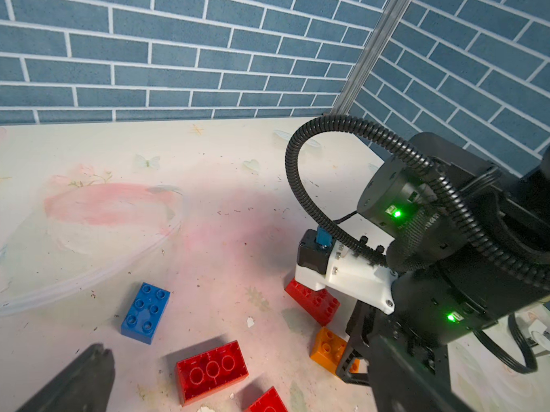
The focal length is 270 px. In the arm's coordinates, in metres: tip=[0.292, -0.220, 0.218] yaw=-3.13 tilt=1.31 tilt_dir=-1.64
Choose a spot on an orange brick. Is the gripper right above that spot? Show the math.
Orange brick: at (330, 345)
Going straight down, the gripper lands: below the picture
Error right in the picture ≈ 0.164 m
Error up in the picture ≈ 0.082 m
Picture right, in the arm's axes = (cos(yaw), sin(yaw)) = (cos(-3.13), sin(-3.13)) = (-1.000, -0.012)
Picture up, in the arm's axes = (-sin(yaw), cos(yaw)) = (0.012, -1.000)
Move = error right × picture right + error up × picture up = 0.164 × (-1.000, -0.012) + 0.082 × (0.012, -1.000) = (-0.163, -0.084) m
Target = tip + move = (0.292, -0.220) + (-0.163, -0.084) = (0.129, -0.304) m
Length of the move = √((-0.163)² + (-0.084)²) = 0.183 m
Lined up (within 0.02 m)? 0.183 ≥ 0.02, so no
